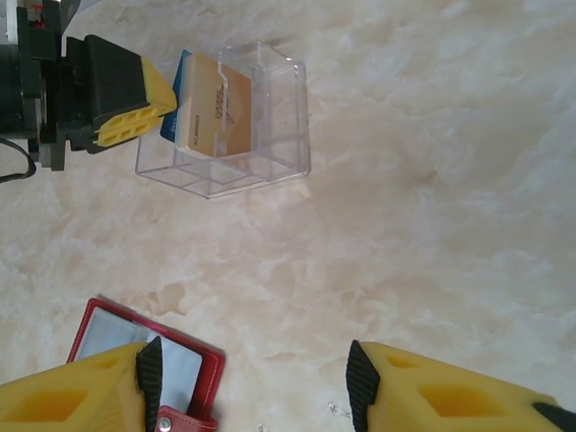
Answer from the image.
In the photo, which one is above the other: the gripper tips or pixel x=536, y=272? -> Pixel x=536, y=272 appears above the gripper tips in the photo.
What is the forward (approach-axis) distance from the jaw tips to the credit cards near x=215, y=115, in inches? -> It's 8.6 inches.
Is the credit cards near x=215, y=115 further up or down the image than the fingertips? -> The credit cards near x=215, y=115 is further up in the image.
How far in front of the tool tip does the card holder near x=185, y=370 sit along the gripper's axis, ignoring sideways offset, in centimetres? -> 14.2 centimetres in the pointing direction.
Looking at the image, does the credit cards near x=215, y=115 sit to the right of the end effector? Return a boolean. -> False
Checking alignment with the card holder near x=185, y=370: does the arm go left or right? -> Left, no doubt.
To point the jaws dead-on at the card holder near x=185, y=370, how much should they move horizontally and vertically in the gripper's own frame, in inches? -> It's 1.9 inches left and 6.2 inches down.
